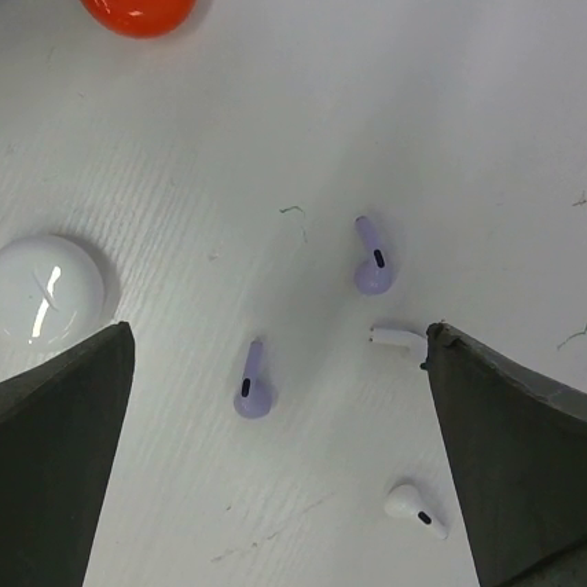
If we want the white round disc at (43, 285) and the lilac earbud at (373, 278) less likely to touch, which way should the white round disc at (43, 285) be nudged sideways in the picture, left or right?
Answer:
left
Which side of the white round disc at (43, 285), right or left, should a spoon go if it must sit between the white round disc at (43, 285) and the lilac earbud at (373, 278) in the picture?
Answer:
right
